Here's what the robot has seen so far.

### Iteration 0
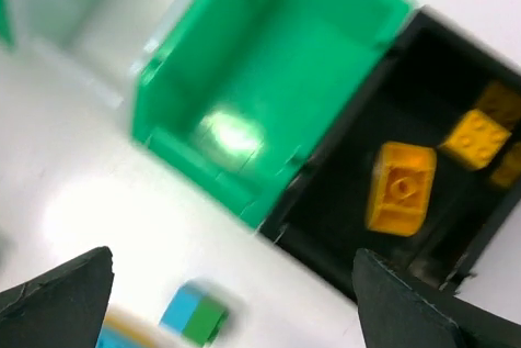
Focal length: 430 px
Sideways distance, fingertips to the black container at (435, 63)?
In the left-right direction, the black container at (435, 63) is displaced from the claw by 13.3 cm to the right.
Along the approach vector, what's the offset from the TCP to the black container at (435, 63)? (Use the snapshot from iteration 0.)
In the gripper's forward direction, the gap from the tips to the black container at (435, 63) measures 18.1 cm.

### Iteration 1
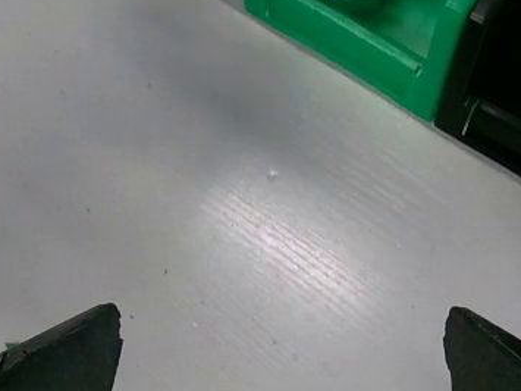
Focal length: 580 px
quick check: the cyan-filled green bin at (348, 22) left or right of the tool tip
From the hand's current position, the cyan-filled green bin at (348, 22) is to the right.
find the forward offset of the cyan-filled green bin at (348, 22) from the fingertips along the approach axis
Measured along the approach axis, the fingertips are short of the cyan-filled green bin at (348, 22) by 17.4 cm.
